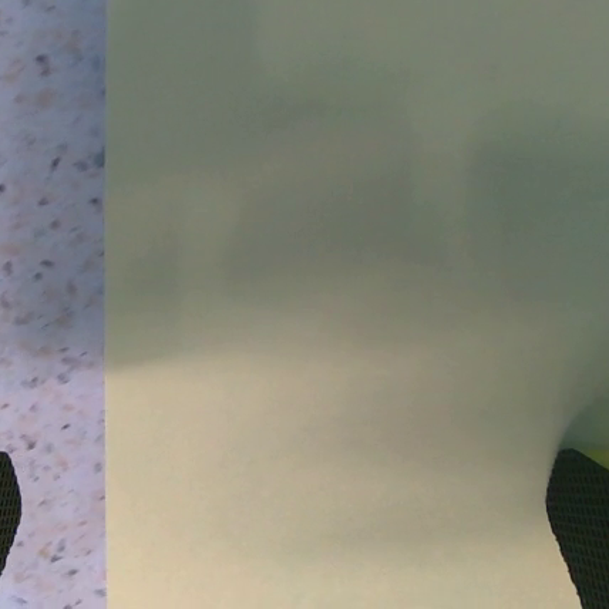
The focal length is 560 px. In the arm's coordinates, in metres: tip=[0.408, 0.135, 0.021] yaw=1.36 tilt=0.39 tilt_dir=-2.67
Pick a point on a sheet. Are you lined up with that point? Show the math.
Sheet: pixel (387, 253)
Going straight down, the gripper lands at: (299, 447)
Offset right in the picture ≈ 0.016 m
Offset up in the picture ≈ 0.037 m
Picture right, in the arm's axes = (cos(yaw), sin(yaw)) = (cos(1.36), sin(1.36)) = (0.209, 0.978)
Picture up, in the arm's axes = (-sin(yaw), cos(yaw)) = (-0.978, 0.209)
Move = offset right × picture right + offset up × picture up = 0.016 × (0.209, 0.978) + 0.037 × (-0.978, 0.209) = (-0.033, 0.023) m
Target = tip + move = (0.408, 0.135) + (-0.033, 0.023) = (0.375, 0.158) m
Length of the move = √((-0.033)² + 0.023²) = 0.040 m
Lined up (within 0.02 m)? 0.040 ≥ 0.02, so no
